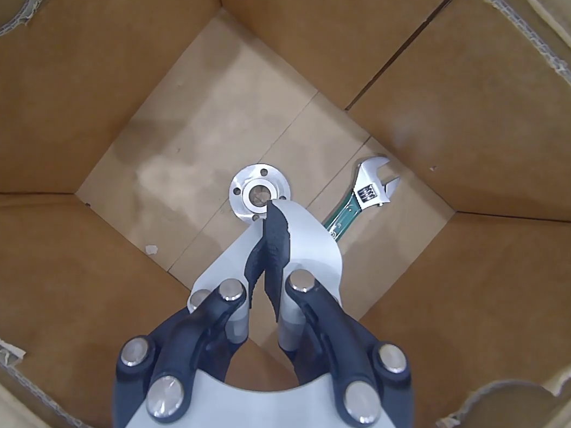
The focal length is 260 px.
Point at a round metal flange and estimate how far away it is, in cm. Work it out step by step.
Location: (258, 183)
Opposite edges: (232, 208), (281, 173)
Size in pixels = √((281 - 232)² + (208 - 173)²) = 60 px
Real size ≈ 5.5 cm
Distance from the camera = focal length × real size / size in pixels = 260 × 5.5 / 60 = 23.8 cm
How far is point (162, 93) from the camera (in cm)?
23.6
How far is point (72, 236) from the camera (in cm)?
19.6
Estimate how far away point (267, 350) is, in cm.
25.7
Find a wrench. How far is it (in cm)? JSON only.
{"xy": [369, 192], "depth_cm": 23.1}
